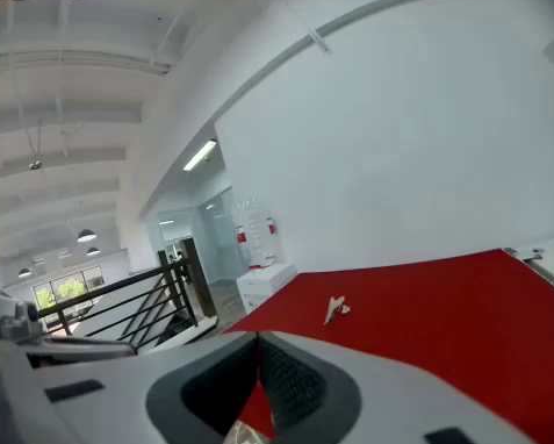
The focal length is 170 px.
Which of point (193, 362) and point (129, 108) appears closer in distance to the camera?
point (193, 362)

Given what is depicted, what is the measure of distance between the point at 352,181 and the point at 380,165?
16.2 centimetres

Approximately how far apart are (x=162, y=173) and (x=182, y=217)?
307.6 centimetres

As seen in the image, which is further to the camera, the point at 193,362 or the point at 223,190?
the point at 223,190

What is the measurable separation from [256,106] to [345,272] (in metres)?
1.256

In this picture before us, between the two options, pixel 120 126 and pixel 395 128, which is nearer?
pixel 395 128

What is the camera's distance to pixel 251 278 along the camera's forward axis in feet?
3.370

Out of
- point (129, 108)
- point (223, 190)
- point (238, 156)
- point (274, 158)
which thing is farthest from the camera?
point (223, 190)

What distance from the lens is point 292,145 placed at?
107.3 centimetres

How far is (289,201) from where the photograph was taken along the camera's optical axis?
1.144 m

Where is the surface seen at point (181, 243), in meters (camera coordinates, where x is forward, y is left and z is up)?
(2.168, 1.298, -0.273)

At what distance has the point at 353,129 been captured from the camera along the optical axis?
2.820 feet

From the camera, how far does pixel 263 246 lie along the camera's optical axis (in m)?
1.075

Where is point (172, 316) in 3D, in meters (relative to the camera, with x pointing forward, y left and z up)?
(2.873, 2.123, -1.916)

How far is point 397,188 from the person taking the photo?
0.788m

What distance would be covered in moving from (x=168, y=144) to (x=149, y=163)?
84.6 cm

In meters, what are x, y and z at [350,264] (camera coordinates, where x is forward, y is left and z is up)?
(0.973, -0.428, -0.236)

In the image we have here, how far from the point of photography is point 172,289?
291.2 centimetres

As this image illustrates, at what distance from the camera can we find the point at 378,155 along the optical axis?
817mm

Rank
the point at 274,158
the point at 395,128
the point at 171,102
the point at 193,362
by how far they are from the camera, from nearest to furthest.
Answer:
the point at 193,362 < the point at 395,128 < the point at 274,158 < the point at 171,102

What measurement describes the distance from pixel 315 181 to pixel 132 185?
4001 millimetres

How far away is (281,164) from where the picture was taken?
113.2cm

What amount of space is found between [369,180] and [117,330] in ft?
13.718
